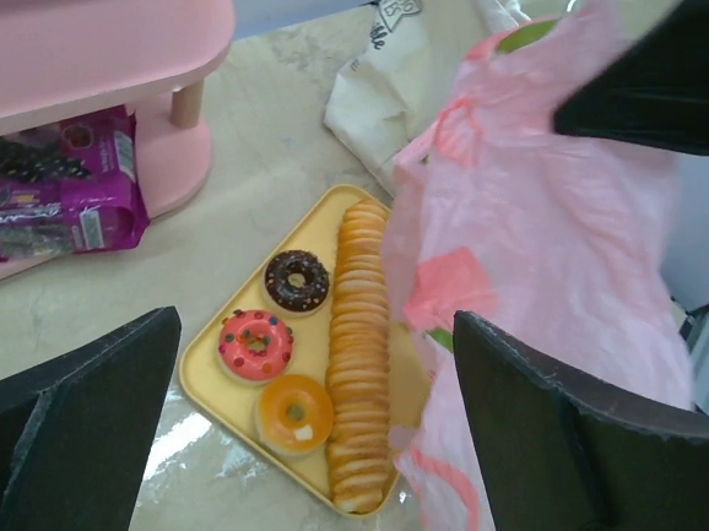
### Moving the packet at <53, 188> which way, left or right, would make it less off-centre in the picture?
right

### To set a cup down as far from the bag at <530, 227> as possible, which side of the image should it go on, right or left?
left

### If this photo were rotated 90 degrees counterclockwise, would the bag at <530, 227> end up nearer the top or bottom?
top

